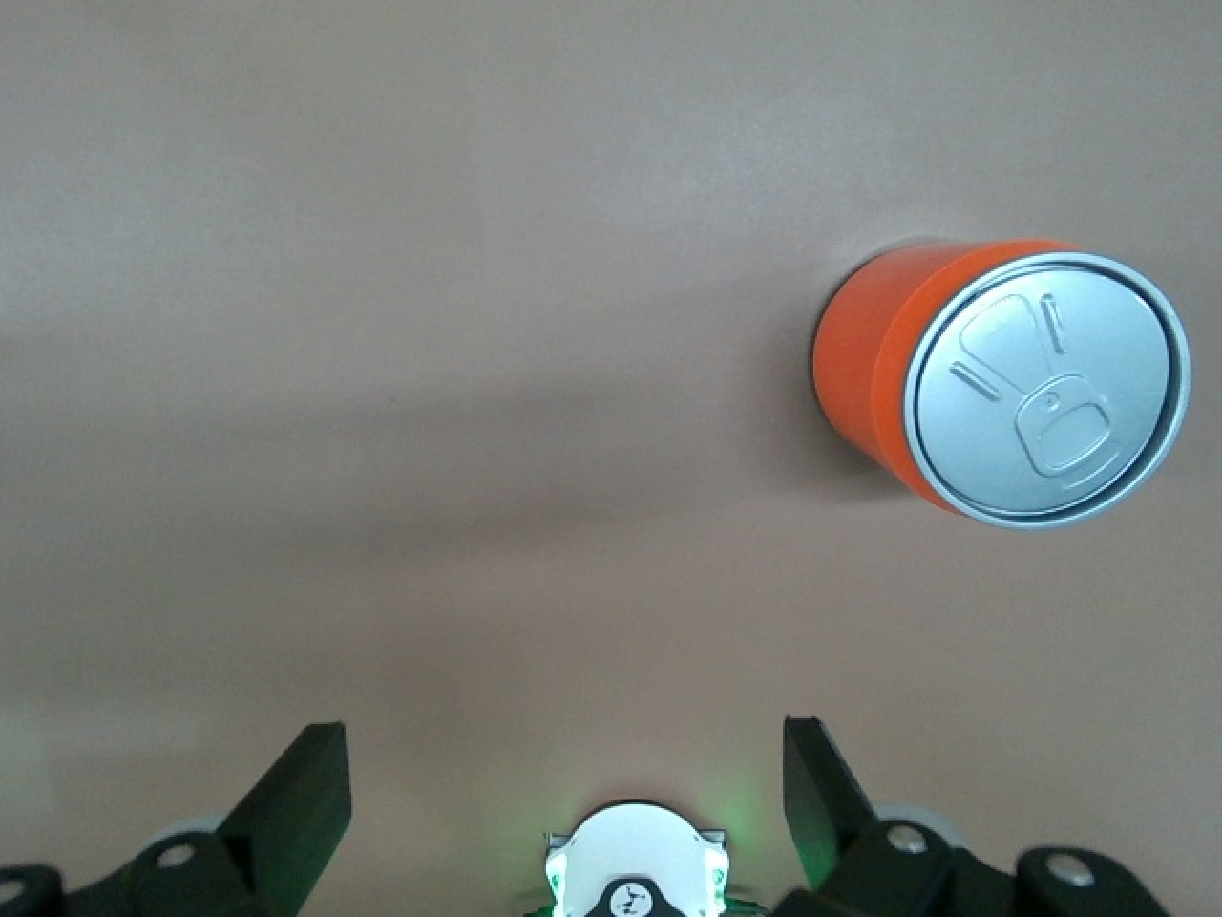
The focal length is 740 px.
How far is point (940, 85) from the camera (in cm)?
56.2
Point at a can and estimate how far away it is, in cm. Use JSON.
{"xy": [1012, 373], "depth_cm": 42.0}
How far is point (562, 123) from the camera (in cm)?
57.7
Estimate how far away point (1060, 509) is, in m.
0.442
